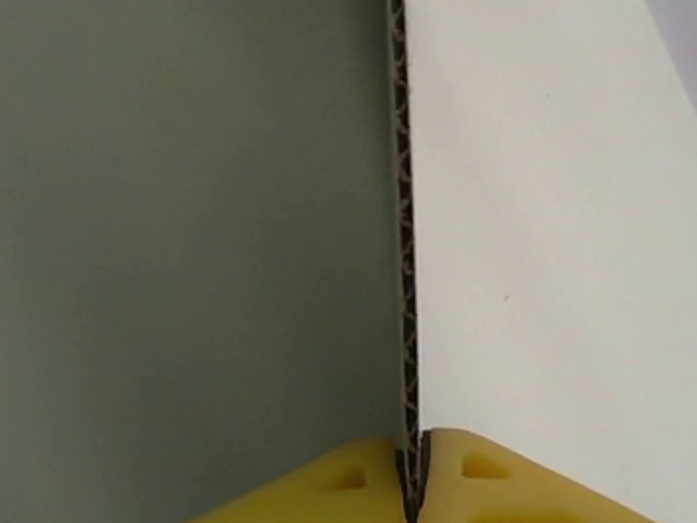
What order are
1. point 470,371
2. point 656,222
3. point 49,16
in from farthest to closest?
point 656,222 > point 470,371 > point 49,16

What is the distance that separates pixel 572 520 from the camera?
0.07m

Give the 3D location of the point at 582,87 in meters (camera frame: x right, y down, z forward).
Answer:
(0.118, -0.088, 0.373)

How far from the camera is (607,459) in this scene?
12.33 inches

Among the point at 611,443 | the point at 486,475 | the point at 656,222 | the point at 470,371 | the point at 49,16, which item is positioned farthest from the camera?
the point at 656,222

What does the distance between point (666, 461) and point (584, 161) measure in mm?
141

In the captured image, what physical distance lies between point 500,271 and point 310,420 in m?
0.21

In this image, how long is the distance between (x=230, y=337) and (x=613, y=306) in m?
0.28

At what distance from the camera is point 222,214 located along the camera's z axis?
0.320 feet

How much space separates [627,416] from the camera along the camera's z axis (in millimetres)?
329

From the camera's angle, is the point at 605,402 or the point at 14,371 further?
the point at 605,402

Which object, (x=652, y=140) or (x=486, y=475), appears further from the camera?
(x=652, y=140)

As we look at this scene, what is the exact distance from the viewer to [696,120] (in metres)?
0.45

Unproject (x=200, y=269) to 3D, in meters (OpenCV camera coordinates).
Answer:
(-0.018, 0.001, 0.099)

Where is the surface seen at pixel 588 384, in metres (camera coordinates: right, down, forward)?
(0.100, 0.051, 0.317)

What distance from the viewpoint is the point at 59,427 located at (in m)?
0.10

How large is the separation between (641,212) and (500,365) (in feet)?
0.48

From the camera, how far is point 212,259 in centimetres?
9.8

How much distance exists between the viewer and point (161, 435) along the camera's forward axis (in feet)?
0.33

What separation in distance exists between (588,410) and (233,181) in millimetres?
253

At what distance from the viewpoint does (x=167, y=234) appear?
0.327 ft

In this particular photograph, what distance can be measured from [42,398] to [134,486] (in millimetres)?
17
